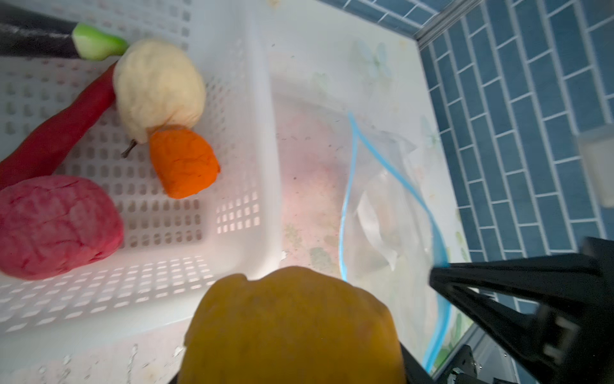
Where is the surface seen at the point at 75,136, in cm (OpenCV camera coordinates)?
(-19.1, -5.9, 18.5)

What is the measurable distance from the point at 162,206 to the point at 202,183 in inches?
2.49

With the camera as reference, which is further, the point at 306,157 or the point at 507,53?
the point at 507,53

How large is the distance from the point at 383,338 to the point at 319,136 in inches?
12.88

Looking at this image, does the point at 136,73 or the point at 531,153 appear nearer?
the point at 136,73

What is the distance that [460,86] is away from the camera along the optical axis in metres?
0.59

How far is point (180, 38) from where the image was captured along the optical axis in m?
0.22

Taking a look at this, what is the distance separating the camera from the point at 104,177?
0.20m

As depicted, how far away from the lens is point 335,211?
35.1 centimetres

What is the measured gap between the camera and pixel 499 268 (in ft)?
0.47

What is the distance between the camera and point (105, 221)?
158mm

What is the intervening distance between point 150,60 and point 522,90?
729 mm

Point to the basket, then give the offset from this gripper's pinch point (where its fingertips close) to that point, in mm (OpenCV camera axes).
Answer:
[262, 149], offset (-30, -97, 87)

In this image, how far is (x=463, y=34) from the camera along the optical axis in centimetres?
56.4

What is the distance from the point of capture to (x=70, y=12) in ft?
0.60

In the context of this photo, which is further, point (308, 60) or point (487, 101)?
point (487, 101)

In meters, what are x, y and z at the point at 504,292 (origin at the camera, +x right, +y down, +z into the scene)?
(0.127, 0.047, 0.131)

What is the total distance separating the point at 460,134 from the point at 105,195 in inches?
30.61
